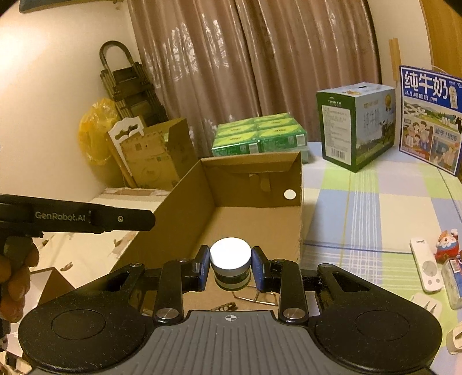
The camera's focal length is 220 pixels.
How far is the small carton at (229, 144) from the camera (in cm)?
60.7
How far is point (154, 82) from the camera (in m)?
1.725
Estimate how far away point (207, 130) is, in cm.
180.5
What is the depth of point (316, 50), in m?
1.073
